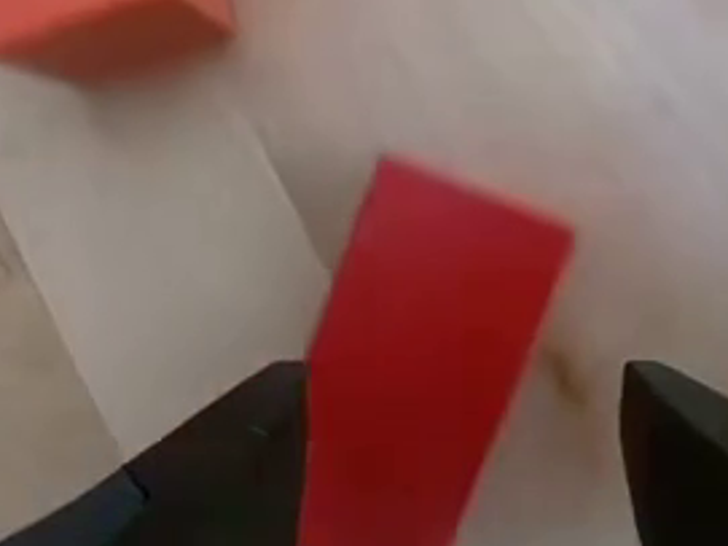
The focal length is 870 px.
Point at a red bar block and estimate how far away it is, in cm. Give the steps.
Pixel: (423, 377)
Endpoints: (311, 344), (504, 419)
Size in pixels = sqrt((504 - 311)^2 + (419 - 344)^2) = 207 px
True size: about 2.9 cm
Distance from the camera = focal length * true size / size in pixels = 870 * 2.9 / 207 = 12.2 cm
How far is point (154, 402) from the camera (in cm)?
14.6
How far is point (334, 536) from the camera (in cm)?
12.6
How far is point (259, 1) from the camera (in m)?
0.14
